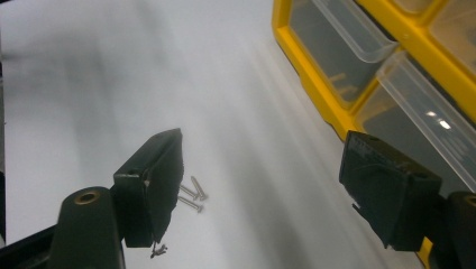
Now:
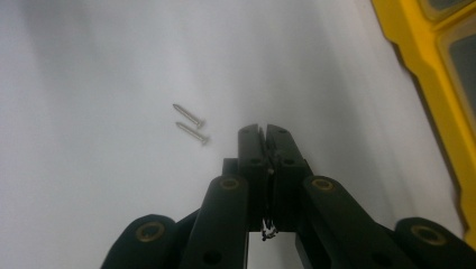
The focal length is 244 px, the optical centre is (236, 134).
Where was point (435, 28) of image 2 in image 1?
[349, 113]
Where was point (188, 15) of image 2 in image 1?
[185, 120]
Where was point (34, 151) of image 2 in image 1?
hidden
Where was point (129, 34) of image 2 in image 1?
[145, 136]
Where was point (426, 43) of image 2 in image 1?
[347, 122]
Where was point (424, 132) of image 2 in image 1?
hidden
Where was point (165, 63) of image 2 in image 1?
hidden
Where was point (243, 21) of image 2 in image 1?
[223, 121]
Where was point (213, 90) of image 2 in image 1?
[205, 169]
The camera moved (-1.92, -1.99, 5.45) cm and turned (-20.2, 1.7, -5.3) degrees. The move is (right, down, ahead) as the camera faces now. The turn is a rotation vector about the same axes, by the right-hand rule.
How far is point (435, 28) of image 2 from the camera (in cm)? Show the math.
Match in image 1: (349, 113)
Lens distortion: small
With the camera's turn undone = (349, 113) rotated by (20.2, -1.7, 5.3) degrees = (356, 32)
Shift in x = 356 − 435 = -79 px
Pixels from centre = 356 − 236 = 120 px
Depth = (focal length × move right − pixels from centre × move ahead) ÷ shift = (244 × (-1.92) − 120 × 5.45) ÷ (-79) = (-468.48 − 654) ÷ (-79) = -1122.48 ÷ (-79) = 14.2 cm
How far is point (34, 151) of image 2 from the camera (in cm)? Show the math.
Match in image 1: hidden, so can't triangulate
Estimated depth ≈ 15.9 cm
